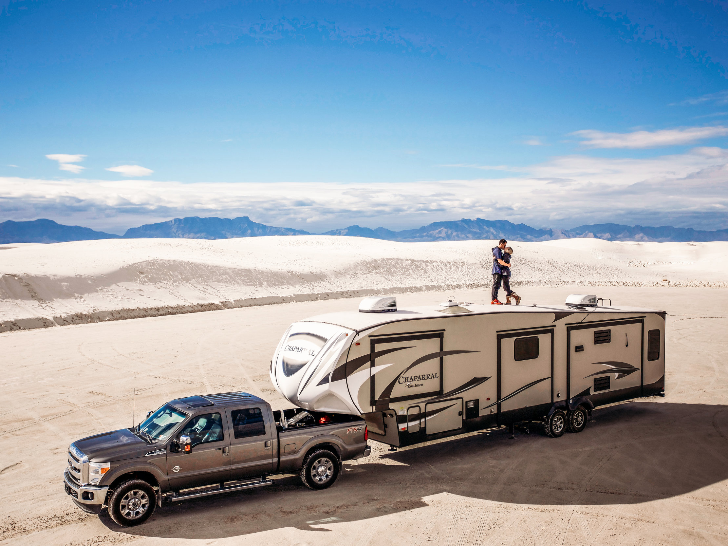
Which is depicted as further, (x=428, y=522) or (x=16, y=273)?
(x=16, y=273)

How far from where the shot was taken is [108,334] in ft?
87.5

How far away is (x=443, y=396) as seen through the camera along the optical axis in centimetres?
1048

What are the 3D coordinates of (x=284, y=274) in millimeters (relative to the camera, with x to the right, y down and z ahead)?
(-7074, 156, 49287)

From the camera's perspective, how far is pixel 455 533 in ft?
26.5

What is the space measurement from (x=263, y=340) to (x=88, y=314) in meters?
13.6

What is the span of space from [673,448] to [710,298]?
33.6 meters

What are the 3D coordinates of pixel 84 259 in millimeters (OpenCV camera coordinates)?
(-23146, -1130, 46005)

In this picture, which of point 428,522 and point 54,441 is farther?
point 54,441

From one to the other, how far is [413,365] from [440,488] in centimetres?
220

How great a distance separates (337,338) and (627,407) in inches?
386

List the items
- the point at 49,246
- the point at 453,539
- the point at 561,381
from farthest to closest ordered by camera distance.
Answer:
the point at 49,246, the point at 561,381, the point at 453,539

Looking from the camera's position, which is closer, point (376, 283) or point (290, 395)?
point (290, 395)

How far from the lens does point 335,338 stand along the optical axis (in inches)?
384

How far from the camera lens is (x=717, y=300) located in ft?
125

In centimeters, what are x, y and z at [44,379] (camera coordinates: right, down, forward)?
(-1025, 342, 1788)

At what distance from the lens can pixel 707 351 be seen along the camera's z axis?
70.7 feet

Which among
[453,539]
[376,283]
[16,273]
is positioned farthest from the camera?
[376,283]

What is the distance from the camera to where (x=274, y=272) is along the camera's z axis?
49.2 meters

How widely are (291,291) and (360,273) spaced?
10754mm

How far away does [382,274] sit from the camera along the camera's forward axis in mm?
56129

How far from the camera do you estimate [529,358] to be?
456 inches

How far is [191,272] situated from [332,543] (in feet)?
128
